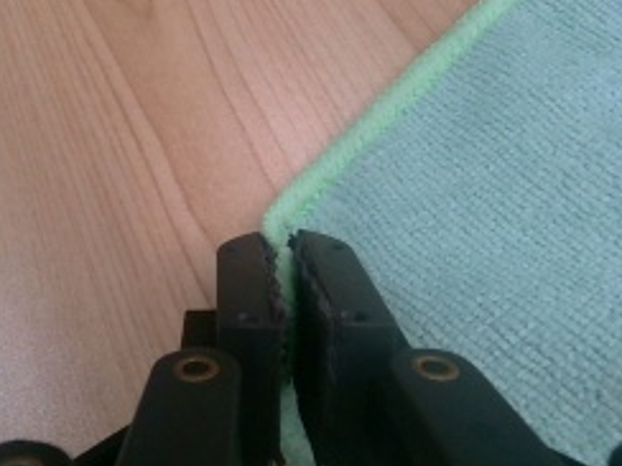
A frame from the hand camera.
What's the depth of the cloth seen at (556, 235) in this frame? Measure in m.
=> I'd say 0.103 meters.
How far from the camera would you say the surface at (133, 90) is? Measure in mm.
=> It's roughly 133 millimeters from the lens.
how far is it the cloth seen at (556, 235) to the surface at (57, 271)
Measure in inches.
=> My estimate is 3.9 inches.
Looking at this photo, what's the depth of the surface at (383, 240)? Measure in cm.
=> Looks like 10.2 centimeters.
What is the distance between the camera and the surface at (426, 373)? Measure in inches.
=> 2.8 inches.
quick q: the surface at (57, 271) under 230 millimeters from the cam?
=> yes
